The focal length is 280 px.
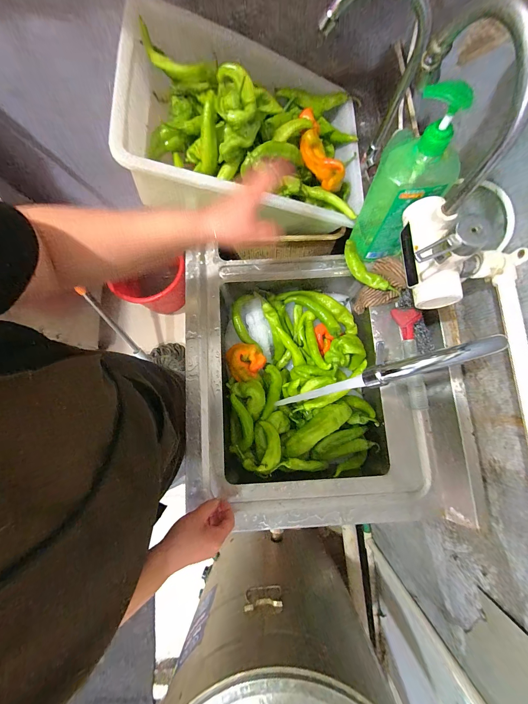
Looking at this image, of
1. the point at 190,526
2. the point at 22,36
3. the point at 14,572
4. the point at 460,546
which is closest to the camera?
the point at 14,572

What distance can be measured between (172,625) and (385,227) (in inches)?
64.35

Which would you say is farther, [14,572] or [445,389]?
[445,389]

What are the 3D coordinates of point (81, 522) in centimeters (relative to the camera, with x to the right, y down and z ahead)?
(-14.8, 13.7, 22.3)

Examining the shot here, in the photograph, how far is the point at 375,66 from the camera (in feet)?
2.117

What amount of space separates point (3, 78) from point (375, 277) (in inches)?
41.07

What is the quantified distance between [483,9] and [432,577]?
3.101ft

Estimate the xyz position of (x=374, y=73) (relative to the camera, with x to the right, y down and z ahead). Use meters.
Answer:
(0.264, -0.663, 0.658)

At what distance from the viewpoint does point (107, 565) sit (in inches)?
9.43

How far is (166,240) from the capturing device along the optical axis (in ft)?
1.196

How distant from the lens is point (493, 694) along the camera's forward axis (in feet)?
1.570

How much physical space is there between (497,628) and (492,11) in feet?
2.627

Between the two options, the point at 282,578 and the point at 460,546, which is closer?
the point at 460,546

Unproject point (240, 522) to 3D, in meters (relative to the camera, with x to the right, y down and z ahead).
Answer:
(-0.041, 0.301, 0.487)

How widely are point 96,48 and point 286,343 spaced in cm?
79.8

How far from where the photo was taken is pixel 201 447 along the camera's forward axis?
521mm

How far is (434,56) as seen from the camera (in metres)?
0.296

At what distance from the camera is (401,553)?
79.6cm

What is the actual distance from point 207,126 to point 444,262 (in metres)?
0.453

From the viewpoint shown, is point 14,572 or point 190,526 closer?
point 14,572

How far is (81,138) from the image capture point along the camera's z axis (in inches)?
32.95

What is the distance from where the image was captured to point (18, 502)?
181mm

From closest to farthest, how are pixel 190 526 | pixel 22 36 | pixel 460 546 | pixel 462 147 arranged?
1. pixel 190 526
2. pixel 462 147
3. pixel 460 546
4. pixel 22 36
